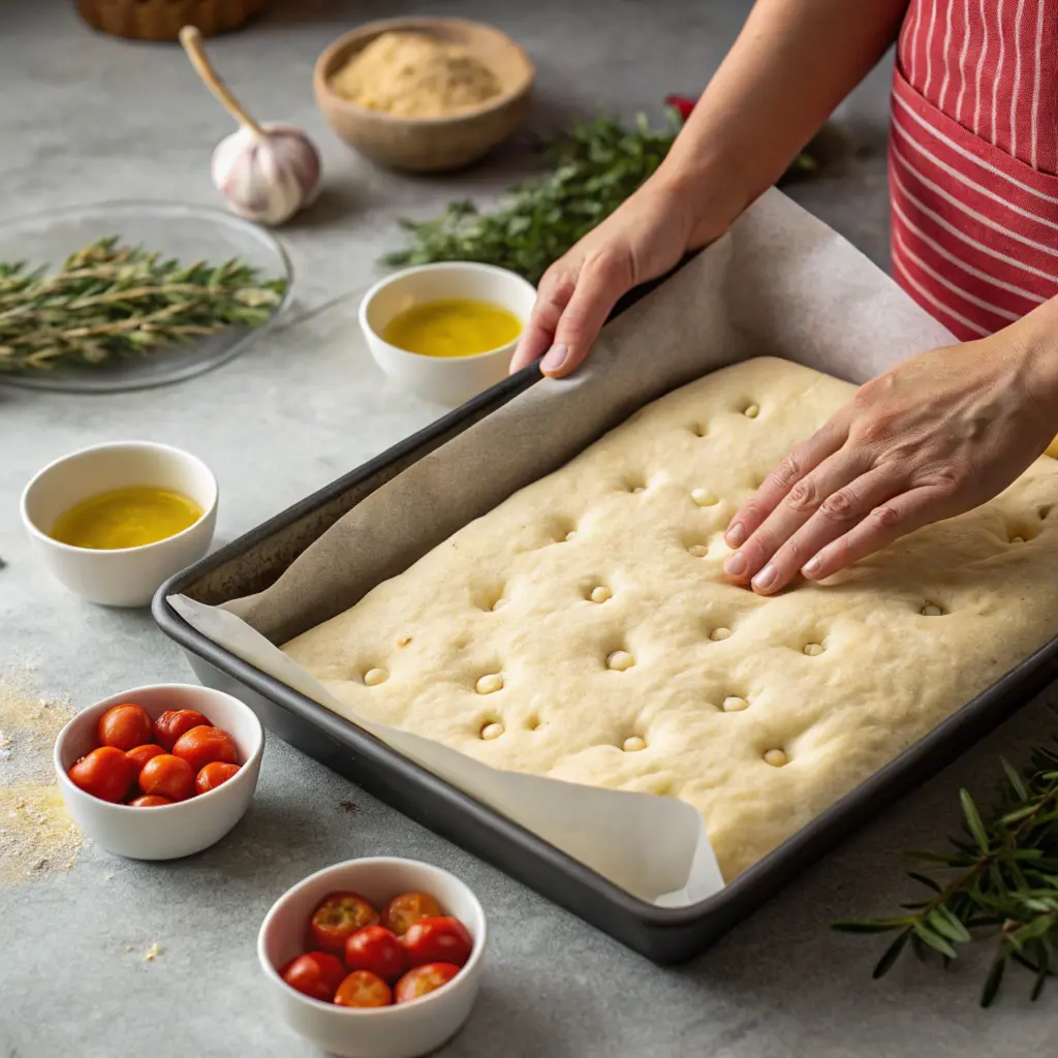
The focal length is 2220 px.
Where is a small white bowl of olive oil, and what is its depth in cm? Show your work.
Pixel: (121, 518)
Endpoints: (30, 536), (216, 498)
Apparent size = √((216 − 30)² + (536 − 498)²) = 190 px
Real size ≈ 9.2 cm
Distance from the camera = focal length × real size ÷ apparent size = 2220 × 9.2 ÷ 190 = 107.5 cm
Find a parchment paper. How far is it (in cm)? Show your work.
Pixel: (550, 429)
Endpoints: (397, 746), (820, 222)
Apparent size = √((820 − 397)² + (746 − 222)²) = 673 px
Real size ≈ 32.3 cm
Distance from the camera = focal length × real size ÷ apparent size = 2220 × 32.3 ÷ 673 = 106.5 cm
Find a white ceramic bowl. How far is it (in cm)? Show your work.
Pixel: (164, 819)
Endpoints: (71, 812), (263, 739)
Apparent size = √((263 − 71)² + (812 − 739)²) = 205 px
Real size ≈ 8.5 cm
Distance from the camera = focal length × real size ÷ apparent size = 2220 × 8.5 ÷ 205 = 92.0 cm
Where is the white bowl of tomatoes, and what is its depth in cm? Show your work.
Pixel: (160, 768)
Endpoints: (60, 791), (263, 747)
Apparent size = √((263 − 60)² + (791 − 747)²) = 208 px
Real size ≈ 8.6 cm
Distance from the camera = focal length × real size ÷ apparent size = 2220 × 8.6 ÷ 208 = 91.8 cm
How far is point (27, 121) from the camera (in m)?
1.506
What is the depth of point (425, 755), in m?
0.884
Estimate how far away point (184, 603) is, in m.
0.941
